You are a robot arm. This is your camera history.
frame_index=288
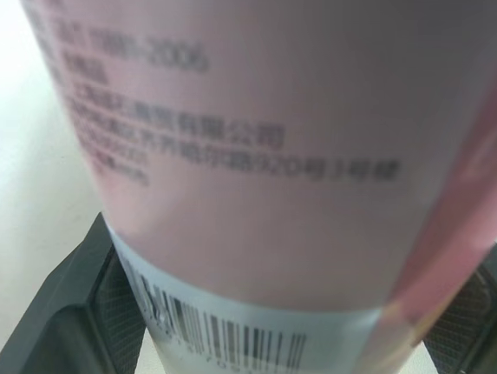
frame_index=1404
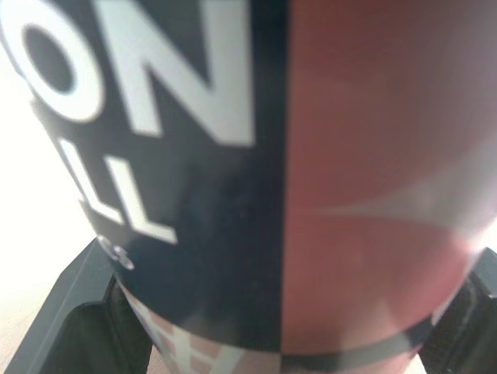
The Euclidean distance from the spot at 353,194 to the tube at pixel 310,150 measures 0.8 centimeters.
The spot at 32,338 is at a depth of 5.4 centimeters.
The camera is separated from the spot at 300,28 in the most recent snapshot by 3.1 centimeters.
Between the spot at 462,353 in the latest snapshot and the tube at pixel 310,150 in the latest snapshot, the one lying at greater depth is the spot at 462,353 in the latest snapshot.
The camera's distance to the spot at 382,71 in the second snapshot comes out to 3.4 centimeters.
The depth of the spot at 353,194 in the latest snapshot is 4.0 centimeters.
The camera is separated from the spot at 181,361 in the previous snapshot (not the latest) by 6.6 centimeters.
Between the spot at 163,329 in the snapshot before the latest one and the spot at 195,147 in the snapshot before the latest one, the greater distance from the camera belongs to the spot at 163,329 in the snapshot before the latest one.
